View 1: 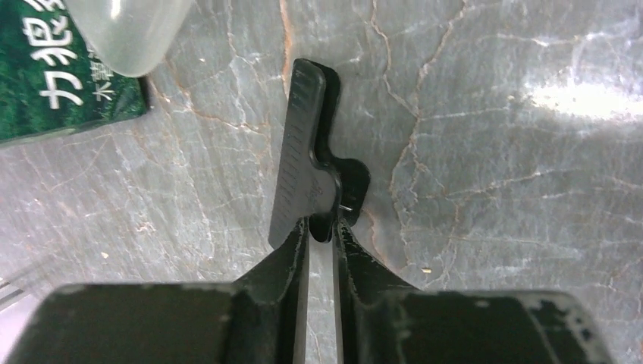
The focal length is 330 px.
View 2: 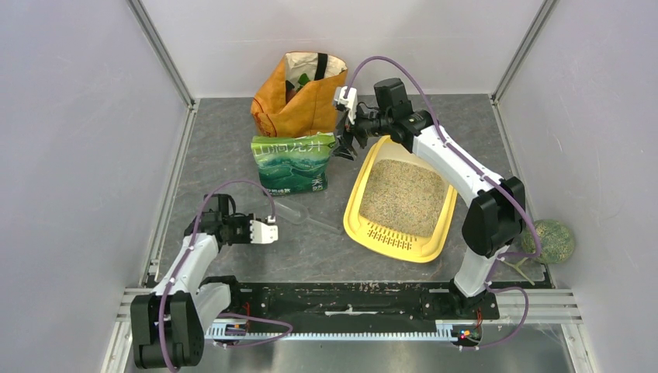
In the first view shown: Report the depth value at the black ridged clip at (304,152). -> 13.8 centimetres
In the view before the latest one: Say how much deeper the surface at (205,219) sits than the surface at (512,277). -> 7.2 centimetres
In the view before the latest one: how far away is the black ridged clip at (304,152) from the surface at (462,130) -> 6.3 centimetres
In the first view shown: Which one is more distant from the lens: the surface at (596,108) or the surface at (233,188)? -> The surface at (233,188)
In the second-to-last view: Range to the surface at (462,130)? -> 12.0 centimetres
